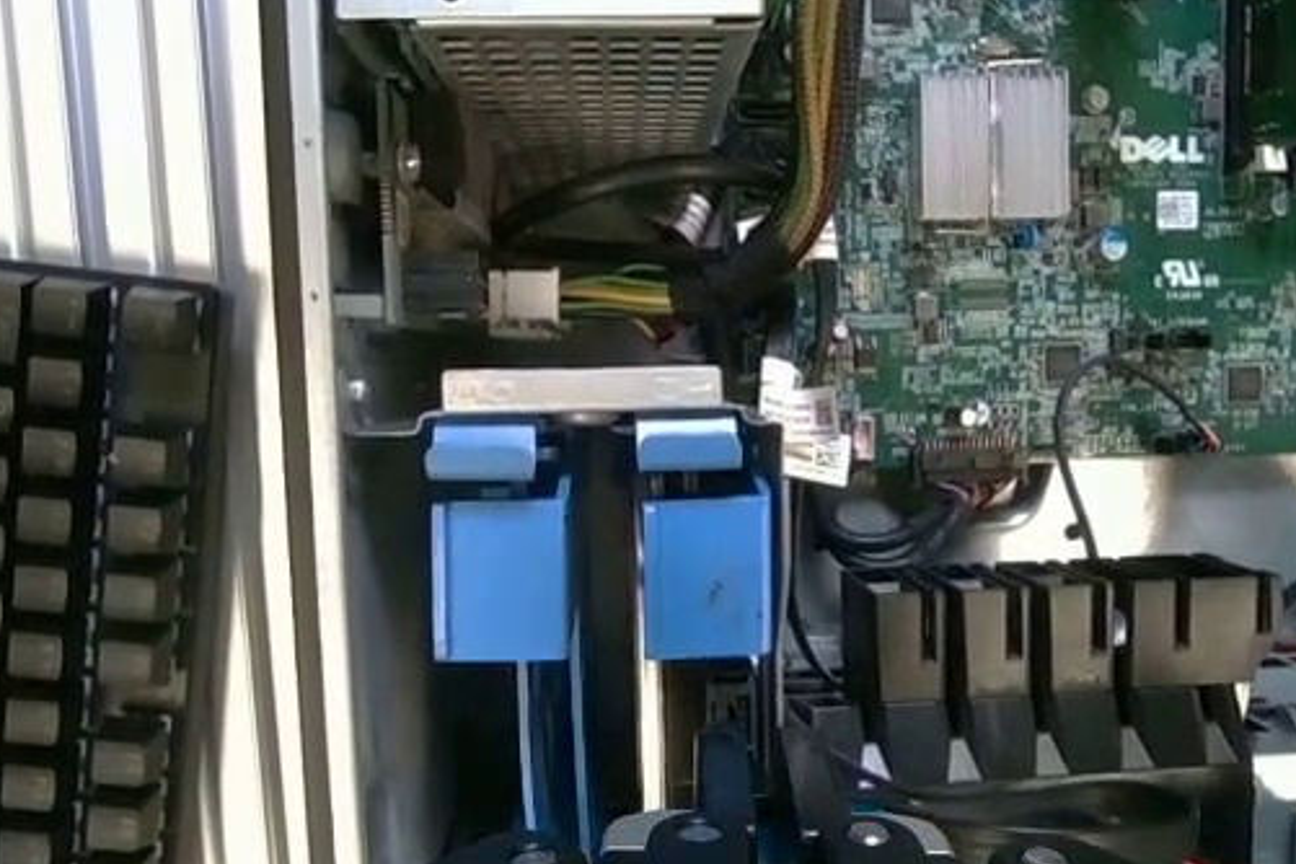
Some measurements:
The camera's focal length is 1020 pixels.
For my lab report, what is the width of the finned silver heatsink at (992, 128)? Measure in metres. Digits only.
0.044
